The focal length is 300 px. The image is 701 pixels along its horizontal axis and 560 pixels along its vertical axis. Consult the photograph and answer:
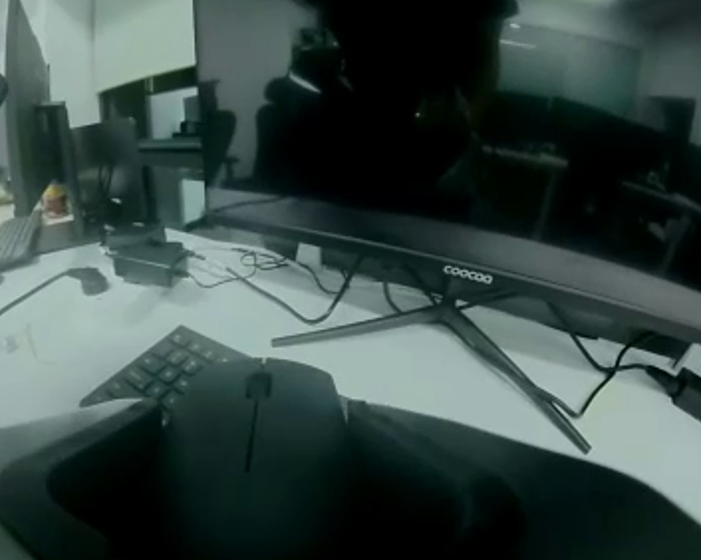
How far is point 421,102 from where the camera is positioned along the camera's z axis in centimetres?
22.9

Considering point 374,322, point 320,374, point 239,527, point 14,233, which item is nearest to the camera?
point 239,527

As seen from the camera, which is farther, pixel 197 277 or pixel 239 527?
pixel 197 277

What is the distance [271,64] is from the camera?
23.9 centimetres

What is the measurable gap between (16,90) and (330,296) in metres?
0.534

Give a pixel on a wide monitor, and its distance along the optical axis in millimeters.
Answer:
(491, 106), 217 millimeters

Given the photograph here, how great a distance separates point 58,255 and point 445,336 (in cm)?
68.6

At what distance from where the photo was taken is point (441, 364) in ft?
1.085

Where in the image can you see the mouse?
(253, 543)

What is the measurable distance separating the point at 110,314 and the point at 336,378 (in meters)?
0.266

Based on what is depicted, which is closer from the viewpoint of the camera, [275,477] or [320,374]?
[275,477]

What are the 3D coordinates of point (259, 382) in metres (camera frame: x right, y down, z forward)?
(-0.034, 0.041, 0.112)

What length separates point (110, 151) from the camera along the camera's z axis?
1.715 feet

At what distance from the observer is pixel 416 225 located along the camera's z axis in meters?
0.278

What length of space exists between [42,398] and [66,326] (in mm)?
121

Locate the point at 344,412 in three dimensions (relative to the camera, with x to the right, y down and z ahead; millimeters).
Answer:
(-1, 51, 114)

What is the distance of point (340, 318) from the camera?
0.381 metres

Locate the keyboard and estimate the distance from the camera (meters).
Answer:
(149, 368), 0.227 meters

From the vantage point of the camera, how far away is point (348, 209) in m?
0.288

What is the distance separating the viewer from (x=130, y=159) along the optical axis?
512 millimetres
